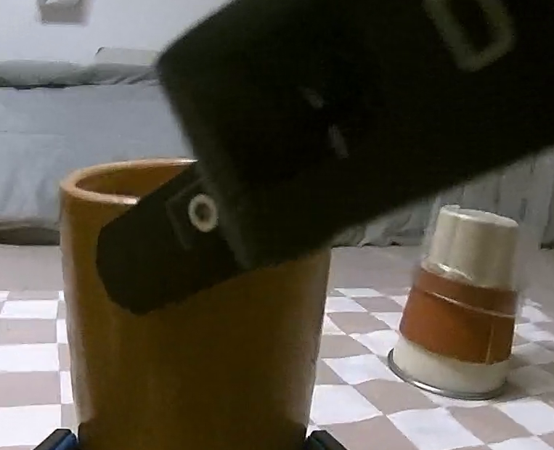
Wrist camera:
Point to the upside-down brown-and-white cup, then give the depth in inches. (458, 308), 12.0 in
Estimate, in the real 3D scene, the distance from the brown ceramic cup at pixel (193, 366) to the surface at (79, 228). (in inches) 1.5
